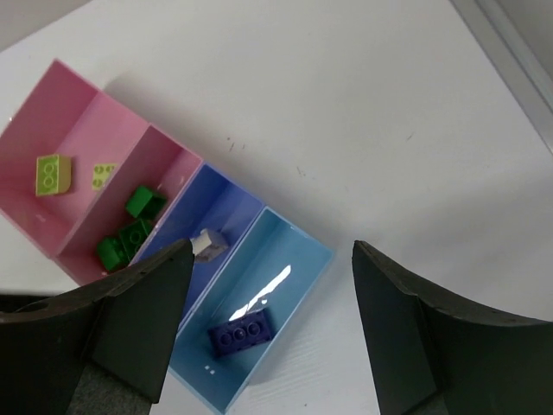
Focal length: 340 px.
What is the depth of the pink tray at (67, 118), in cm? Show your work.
Real size ≈ 18.7 cm
Opposite edges: (33, 242), (129, 110)
Size in pixels = √((129 − 33)² + (242 − 110)²) = 163 px
Depth = focal length × real size ÷ size in pixels = 340 × 18.7 ÷ 163 = 39.0 cm
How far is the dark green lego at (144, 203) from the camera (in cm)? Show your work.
Real size ≈ 3.4 cm
Opposite edges: (132, 195), (158, 213)
Size in pixels = √((158 − 132)² + (213 − 195)²) = 32 px
Depth = focal length × real size ÷ size in pixels = 340 × 3.4 ÷ 32 = 36.1 cm
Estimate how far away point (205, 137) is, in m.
0.402
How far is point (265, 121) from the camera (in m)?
0.392
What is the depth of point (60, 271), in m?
0.408
